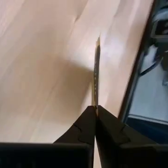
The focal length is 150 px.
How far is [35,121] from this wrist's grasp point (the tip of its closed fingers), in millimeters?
44

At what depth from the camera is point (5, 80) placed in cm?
9.6

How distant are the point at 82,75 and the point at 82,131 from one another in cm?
9.3

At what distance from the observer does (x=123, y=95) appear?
242 millimetres

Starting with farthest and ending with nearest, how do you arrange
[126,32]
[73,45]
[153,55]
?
[153,55] → [126,32] → [73,45]

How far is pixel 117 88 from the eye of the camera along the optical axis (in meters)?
0.223

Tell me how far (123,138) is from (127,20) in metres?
0.209

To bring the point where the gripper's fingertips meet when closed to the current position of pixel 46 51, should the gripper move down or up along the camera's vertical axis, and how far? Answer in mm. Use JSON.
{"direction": "up", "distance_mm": 46}

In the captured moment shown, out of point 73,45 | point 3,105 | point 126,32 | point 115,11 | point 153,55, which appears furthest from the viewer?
point 153,55

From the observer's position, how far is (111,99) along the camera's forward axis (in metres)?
0.210

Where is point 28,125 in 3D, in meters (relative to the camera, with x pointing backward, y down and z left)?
(-0.112, 0.031, 0.042)

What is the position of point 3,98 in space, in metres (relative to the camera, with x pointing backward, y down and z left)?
(-0.096, 0.009, 0.053)

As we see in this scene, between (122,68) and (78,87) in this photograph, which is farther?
(122,68)

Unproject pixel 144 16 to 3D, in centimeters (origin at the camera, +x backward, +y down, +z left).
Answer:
(-28.1, -12.3, -11.0)

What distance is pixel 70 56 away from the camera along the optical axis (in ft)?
0.462

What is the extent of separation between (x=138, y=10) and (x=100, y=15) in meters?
0.117

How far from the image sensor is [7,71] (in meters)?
0.097

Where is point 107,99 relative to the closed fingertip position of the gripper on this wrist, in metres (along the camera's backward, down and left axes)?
(-0.092, 0.000, -0.027)

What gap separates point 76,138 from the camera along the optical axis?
60mm

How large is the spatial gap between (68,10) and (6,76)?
3.18 inches

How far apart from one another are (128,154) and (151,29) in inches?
11.78

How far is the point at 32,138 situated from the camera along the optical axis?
115 millimetres

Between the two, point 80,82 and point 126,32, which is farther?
point 126,32

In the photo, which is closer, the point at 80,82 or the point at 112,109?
the point at 80,82

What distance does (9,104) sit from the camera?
9.9cm

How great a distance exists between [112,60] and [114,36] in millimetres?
32

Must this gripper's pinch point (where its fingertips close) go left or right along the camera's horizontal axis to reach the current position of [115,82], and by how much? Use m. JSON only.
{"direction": "right", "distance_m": 0.041}
